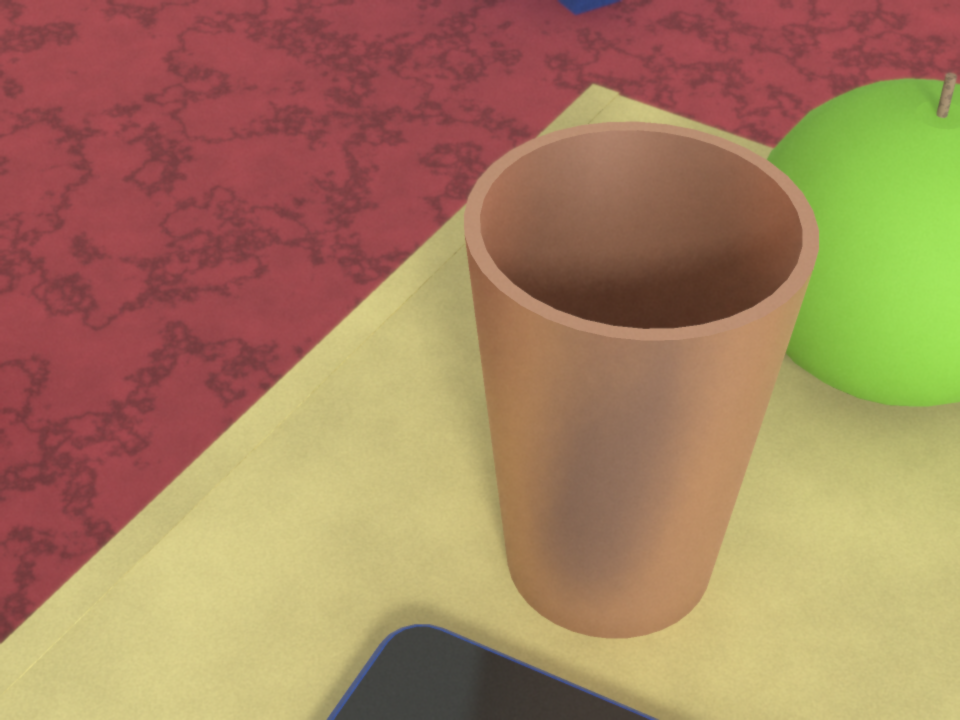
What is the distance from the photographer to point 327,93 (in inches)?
97.96

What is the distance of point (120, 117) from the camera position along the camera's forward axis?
2.436m

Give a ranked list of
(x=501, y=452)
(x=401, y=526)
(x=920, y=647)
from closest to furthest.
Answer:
(x=501, y=452) < (x=920, y=647) < (x=401, y=526)

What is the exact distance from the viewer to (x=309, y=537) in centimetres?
36.6

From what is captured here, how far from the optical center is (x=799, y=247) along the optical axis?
29.7 cm

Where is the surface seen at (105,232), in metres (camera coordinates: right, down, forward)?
(-0.516, -0.176, 2.231)

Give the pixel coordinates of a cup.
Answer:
(627, 404)

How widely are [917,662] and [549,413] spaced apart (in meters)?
0.106

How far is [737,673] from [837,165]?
0.374 ft

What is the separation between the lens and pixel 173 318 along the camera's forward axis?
210.0 cm

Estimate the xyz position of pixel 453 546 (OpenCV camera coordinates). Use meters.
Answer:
(-0.006, 0.042, 0.364)

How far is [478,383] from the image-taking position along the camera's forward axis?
1.324ft

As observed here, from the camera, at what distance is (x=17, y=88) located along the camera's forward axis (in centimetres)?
249.2

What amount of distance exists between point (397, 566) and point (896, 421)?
0.129 metres

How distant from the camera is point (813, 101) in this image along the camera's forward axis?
2482 mm

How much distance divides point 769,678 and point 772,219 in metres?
0.097

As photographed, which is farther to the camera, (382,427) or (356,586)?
(382,427)

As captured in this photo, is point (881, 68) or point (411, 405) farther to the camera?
point (881, 68)
